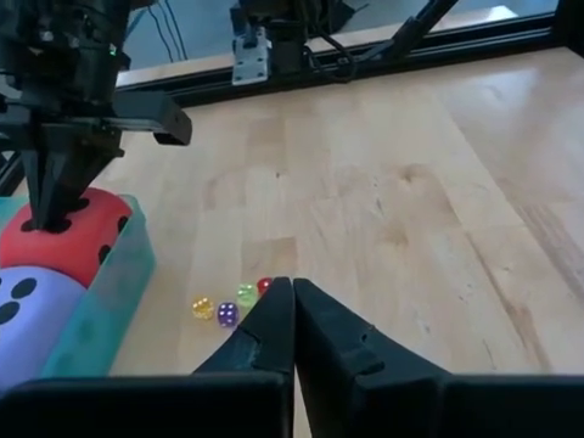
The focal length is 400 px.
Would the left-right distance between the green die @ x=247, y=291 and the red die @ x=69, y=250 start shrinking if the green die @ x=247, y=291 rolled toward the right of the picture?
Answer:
No
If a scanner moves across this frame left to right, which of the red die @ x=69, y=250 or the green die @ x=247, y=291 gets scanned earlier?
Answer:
The red die
